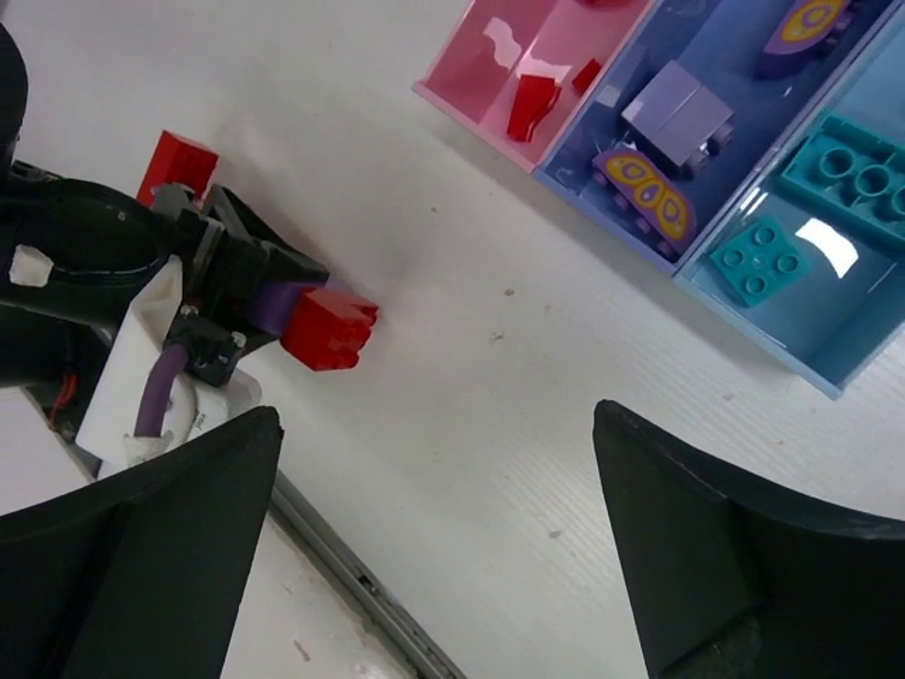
Tell me whether the pink bin @ x=504, y=41 needs to go down or up in the image to reach the red studded lego @ x=328, y=331. Answer: down
In the photo, is the pink bin @ x=504, y=41 further right or further left than the red studded lego @ x=328, y=331? Answer: right
